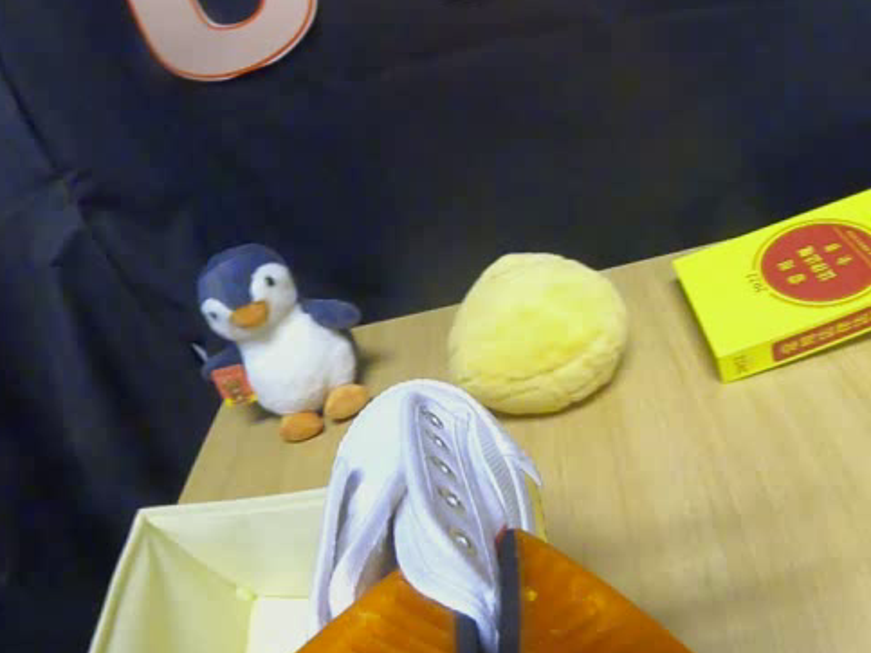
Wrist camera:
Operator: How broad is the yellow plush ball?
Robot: 14.7 cm
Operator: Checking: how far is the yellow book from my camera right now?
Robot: 47.4 cm
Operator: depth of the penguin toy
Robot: 56.0 cm
